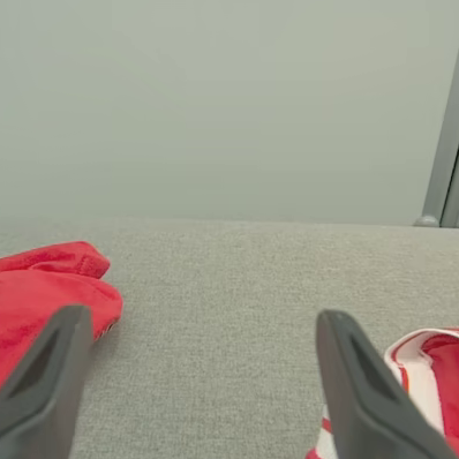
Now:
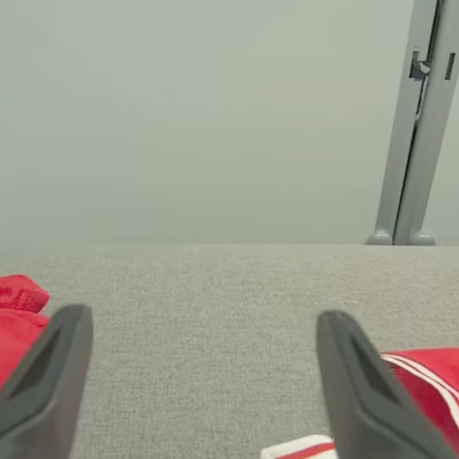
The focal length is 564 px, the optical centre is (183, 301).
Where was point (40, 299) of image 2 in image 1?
[101, 266]
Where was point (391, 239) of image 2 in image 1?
[439, 223]
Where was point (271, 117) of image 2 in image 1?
[321, 96]
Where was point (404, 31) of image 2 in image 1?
out of view
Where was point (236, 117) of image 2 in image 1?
[286, 95]
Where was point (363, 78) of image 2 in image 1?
[418, 58]
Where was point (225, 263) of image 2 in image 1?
[278, 239]
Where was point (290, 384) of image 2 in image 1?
hidden
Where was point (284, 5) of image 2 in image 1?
out of view
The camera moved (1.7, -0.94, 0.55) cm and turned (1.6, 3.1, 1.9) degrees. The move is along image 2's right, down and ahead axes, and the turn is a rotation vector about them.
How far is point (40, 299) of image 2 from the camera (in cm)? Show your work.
In image 1: (101, 266)
Lens distortion: small
Corrected for the turn = (101, 266) rotated by (-1.6, -3.1, -1.9) degrees = (69, 285)
Parallax in x = 69 - 40 = 29 px
Pixels from centre = 69 - 183 = -114 px
Depth = (focal length * move right - pixels from centre * move ahead) / parallax = (564 * 1.7 - (-114) * 0.55) / 29 = (958.8 - (-62.7)) / 29 = 1021.5 / 29 = 35.2 cm
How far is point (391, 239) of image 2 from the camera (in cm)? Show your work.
In image 1: (439, 223)
Lens distortion: small
Corrected for the turn = (439, 223) rotated by (-1.6, -3.1, -1.9) degrees = (400, 233)
Parallax in x = 400 - 391 = 9 px, too small to triangulate
Depth ~ 88.6 cm
